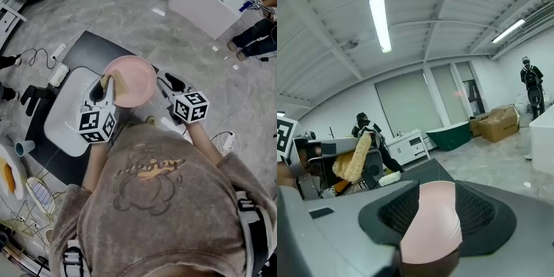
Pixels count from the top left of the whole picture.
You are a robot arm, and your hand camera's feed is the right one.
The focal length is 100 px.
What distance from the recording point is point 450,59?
2.80 meters

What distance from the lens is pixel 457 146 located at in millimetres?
2490

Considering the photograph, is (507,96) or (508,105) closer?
(508,105)

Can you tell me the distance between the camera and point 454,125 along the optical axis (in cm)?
260.5

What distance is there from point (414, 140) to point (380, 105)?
145.5cm

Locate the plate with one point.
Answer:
(430,232)

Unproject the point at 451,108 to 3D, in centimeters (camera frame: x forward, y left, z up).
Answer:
(311.4, -117.8, 98.2)

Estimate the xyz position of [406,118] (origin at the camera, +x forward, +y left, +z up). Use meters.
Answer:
(3.064, 0.271, 0.583)

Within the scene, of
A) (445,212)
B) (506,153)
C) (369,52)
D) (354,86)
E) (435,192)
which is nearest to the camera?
(445,212)

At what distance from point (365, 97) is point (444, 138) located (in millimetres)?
2540

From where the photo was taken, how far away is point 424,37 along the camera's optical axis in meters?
1.85

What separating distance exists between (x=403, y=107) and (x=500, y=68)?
4285mm

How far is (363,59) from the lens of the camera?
79.83 inches

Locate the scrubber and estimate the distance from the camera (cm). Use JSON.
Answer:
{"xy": [359, 153], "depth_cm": 18.6}

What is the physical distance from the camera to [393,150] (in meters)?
2.50

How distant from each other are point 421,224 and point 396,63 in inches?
133.72

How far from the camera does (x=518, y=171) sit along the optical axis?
34.21 inches

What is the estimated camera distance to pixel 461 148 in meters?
2.33
